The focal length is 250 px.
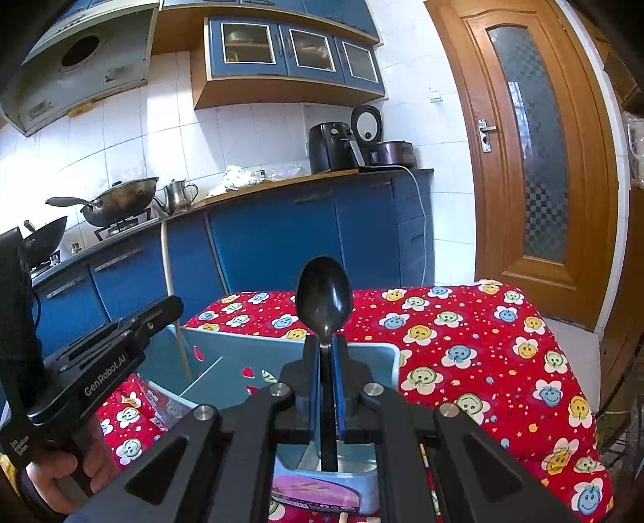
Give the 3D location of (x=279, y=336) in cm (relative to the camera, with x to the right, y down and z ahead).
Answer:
(-5.9, 7.8, 32.9)

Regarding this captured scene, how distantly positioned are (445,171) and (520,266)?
2.216 ft

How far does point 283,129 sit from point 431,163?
2.878ft

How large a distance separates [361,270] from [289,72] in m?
0.99

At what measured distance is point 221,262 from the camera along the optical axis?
26.86 inches

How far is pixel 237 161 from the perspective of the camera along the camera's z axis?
1095mm

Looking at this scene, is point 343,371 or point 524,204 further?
point 524,204

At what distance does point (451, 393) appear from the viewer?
7.22 inches

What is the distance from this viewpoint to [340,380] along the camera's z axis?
81 mm

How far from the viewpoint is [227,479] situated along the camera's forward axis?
0.125ft

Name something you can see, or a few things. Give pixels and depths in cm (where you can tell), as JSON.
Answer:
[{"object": "red smiley-flower cloth", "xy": [463, 342], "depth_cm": 24.2}, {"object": "box", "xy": [242, 350], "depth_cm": 15.9}, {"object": "chopstick", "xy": [166, 261]}, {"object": "black spoon", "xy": [324, 298], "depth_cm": 13.3}]

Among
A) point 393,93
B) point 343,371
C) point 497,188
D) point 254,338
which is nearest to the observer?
point 343,371

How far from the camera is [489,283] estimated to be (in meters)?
0.35

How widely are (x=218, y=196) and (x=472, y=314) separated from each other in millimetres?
652

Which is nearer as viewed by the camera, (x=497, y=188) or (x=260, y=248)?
(x=260, y=248)

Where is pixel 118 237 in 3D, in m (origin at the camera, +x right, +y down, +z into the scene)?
(-0.529, -0.109, 0.470)

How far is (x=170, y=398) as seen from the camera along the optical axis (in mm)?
101

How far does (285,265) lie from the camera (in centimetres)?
82.3
